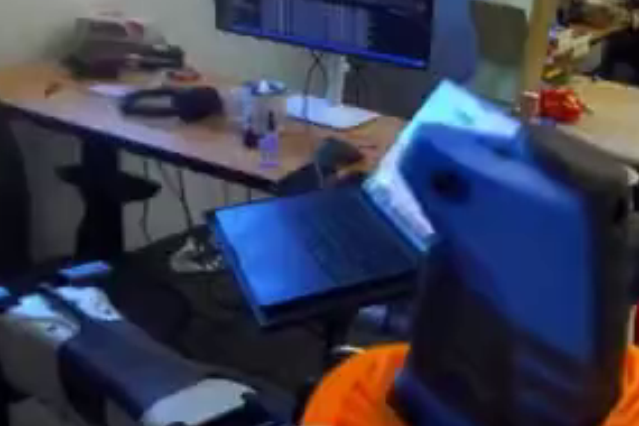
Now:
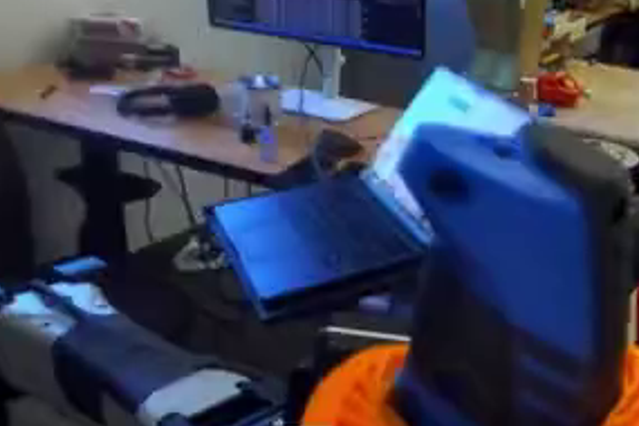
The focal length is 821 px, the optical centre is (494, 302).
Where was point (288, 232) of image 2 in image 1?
[288, 238]
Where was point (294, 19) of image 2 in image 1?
[301, 25]
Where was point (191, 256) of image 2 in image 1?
[187, 258]
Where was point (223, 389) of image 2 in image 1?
[227, 399]
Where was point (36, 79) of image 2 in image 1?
[41, 77]
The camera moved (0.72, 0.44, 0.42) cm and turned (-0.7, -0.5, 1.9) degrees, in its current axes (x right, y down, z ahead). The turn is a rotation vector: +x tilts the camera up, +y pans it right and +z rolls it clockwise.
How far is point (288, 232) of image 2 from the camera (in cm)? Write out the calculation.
Same point in image 1: (288, 238)
Lens distortion: small
Without the rotation = (288, 238) rotated by (0.7, 0.5, -1.9) degrees = (293, 235)
Shift in x = 293 − 288 = 5 px, too small to triangulate
Depth ≈ 112.7 cm
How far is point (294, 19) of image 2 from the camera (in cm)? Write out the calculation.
Same point in image 1: (301, 25)
Lens distortion: small
Without the rotation = (301, 25) rotated by (0.7, 0.5, -1.9) degrees = (299, 21)
Shift in x = 299 − 294 = 5 px, too small to triangulate
Depth ≈ 197.2 cm
